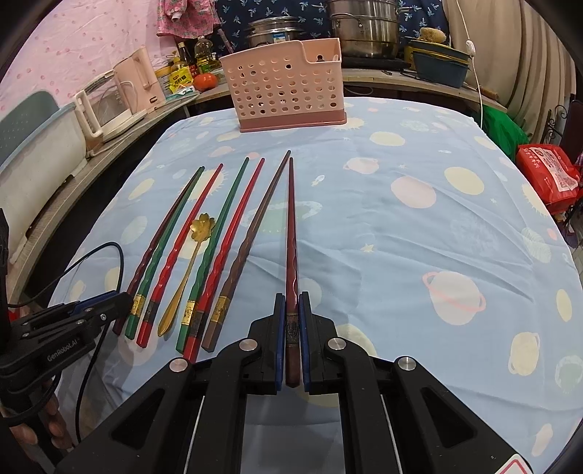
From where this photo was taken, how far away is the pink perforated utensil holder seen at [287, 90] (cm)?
28.1 centimeters
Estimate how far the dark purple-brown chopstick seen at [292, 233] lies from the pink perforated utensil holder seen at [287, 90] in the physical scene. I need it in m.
0.246 meters
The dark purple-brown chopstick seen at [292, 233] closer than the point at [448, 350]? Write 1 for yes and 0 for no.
0
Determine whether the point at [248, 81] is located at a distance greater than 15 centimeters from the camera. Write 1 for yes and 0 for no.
1
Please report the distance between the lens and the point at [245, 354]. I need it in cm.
7.0 centimeters
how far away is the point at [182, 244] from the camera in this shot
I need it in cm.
19.6 centimeters
